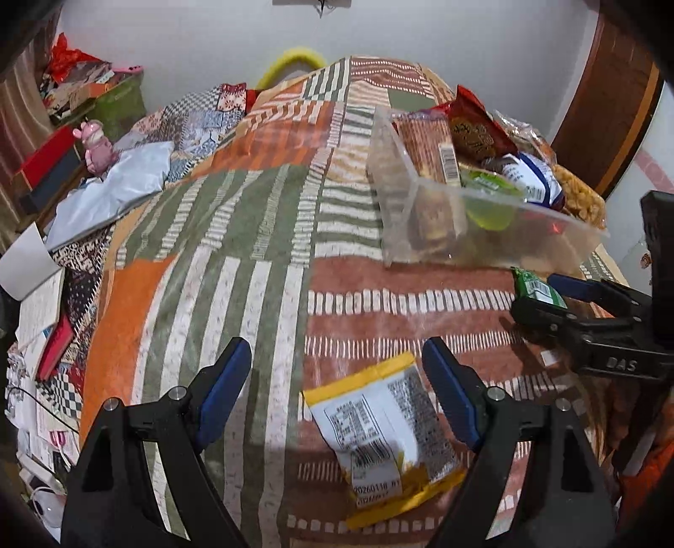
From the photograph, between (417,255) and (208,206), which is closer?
(417,255)

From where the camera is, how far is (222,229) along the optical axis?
191 mm

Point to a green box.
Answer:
(122, 101)

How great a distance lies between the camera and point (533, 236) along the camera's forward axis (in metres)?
0.169

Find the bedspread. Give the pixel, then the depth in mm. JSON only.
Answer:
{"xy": [253, 253], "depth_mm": 191}

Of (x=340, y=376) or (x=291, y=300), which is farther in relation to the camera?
(x=291, y=300)

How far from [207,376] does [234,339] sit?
0.027 metres

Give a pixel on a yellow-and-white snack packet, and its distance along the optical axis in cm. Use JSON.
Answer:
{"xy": [379, 434], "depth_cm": 10.8}

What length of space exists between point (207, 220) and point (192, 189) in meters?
0.081

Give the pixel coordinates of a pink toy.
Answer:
[97,148]

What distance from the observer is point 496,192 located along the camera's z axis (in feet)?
0.506

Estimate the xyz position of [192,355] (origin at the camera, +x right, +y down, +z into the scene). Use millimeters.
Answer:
(-92, 53, 139)

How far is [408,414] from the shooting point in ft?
0.369

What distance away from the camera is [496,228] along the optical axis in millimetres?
164

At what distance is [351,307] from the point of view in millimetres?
172

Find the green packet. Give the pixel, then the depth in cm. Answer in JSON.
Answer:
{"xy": [535, 289], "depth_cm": 16.1}

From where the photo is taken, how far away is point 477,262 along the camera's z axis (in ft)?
0.649

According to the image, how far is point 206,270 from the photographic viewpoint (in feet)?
0.560

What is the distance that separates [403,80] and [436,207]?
0.534m

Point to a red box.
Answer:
(46, 169)

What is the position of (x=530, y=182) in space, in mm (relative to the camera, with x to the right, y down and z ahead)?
(169, -79, 171)

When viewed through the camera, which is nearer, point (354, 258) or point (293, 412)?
point (293, 412)

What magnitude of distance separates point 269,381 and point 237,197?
0.160 m
